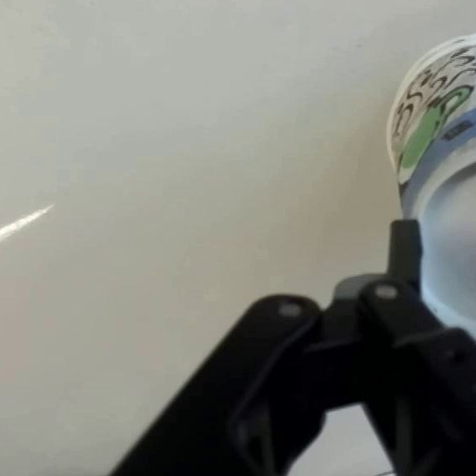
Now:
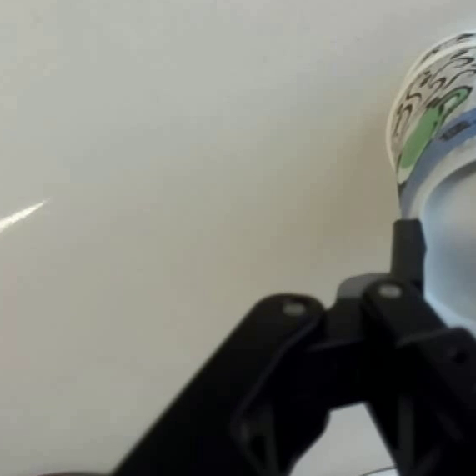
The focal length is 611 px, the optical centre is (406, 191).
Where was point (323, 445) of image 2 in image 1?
[326, 448]
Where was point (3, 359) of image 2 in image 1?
[7, 364]
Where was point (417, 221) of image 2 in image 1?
[415, 221]
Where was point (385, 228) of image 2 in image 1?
[383, 229]
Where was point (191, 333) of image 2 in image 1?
[194, 336]
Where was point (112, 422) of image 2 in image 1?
[116, 426]
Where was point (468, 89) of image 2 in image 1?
[470, 88]
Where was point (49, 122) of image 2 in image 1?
[52, 128]
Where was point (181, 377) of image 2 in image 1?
[184, 381]
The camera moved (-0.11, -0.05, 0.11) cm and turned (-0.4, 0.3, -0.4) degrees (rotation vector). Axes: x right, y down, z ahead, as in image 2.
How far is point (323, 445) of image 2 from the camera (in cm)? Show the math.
In image 1: (326, 448)
Lens distortion: small
Without the rotation = (326, 448) rotated by (0.4, -0.3, 0.4) degrees = (321, 443)
Shift in x = 321 − 323 = -2 px, too small to triangulate
Depth ≈ 37.4 cm
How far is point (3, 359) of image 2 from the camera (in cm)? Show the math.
In image 1: (7, 364)
Lens distortion: small
Without the rotation = (7, 364) rotated by (0.4, -0.3, 0.4) degrees = (2, 357)
Shift in y = 357 − 359 = -2 px, too small to triangulate
Depth ≈ 35.4 cm
